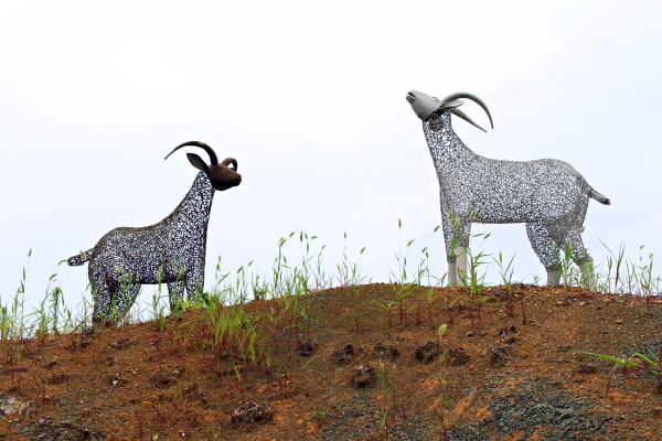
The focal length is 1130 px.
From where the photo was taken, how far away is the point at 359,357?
790cm

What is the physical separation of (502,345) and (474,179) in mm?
7124

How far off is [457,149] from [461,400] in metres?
8.44

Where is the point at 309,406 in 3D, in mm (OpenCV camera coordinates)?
(-135, 1162, 7070)

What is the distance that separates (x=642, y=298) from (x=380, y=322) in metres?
2.37

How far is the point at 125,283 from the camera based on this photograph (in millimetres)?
14219

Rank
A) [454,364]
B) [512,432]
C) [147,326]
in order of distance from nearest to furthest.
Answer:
[512,432]
[454,364]
[147,326]

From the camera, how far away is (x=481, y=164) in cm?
1457

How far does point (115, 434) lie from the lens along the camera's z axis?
6887 millimetres

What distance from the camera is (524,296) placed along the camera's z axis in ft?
31.2

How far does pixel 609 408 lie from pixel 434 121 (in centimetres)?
927

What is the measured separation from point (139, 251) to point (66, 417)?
7.53m

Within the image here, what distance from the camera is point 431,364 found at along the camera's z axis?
7449 millimetres

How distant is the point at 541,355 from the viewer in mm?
7238

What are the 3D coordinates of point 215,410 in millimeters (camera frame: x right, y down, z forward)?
(-744, 1227, 7293)

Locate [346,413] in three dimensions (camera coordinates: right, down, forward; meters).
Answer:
(0.10, 1.16, 6.77)

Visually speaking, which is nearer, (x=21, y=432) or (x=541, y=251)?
(x=21, y=432)

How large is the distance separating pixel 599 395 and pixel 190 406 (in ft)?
8.69

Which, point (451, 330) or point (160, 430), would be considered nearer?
point (160, 430)

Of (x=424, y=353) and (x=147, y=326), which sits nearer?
(x=424, y=353)

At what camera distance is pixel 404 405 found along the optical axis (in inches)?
264

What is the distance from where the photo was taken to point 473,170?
14453mm

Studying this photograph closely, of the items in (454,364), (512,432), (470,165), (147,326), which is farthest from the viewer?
(470,165)
